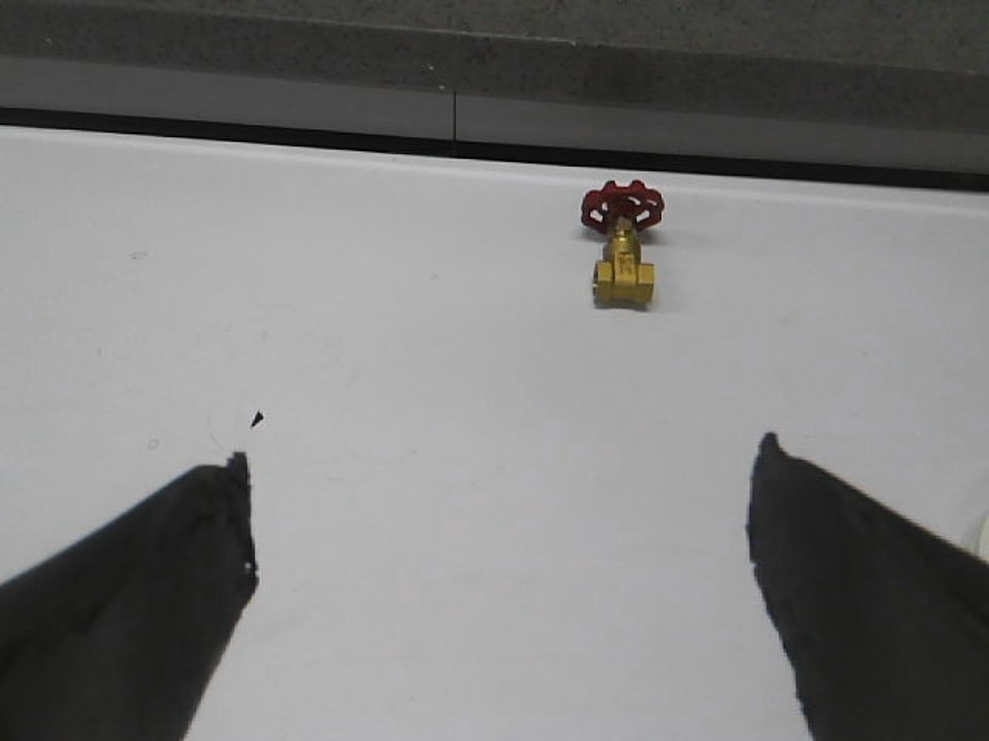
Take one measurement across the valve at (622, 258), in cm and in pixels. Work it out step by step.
Real span ≈ 7.0 cm
Opposite edges: (622, 186), (622, 303)
Span in the image = 303 - 186 = 117 px
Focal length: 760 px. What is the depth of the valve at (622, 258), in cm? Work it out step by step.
Distance from the camera = focal length · real span / span in the image = 760 · 7.0 / 117 = 45.5 cm
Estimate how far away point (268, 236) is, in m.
0.482
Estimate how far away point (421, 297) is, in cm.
45.6
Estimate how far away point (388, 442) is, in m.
0.392
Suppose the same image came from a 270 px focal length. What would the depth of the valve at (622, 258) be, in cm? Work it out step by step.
Distance from the camera = focal length · real span / span in the image = 270 · 7.0 / 117 = 16.2 cm
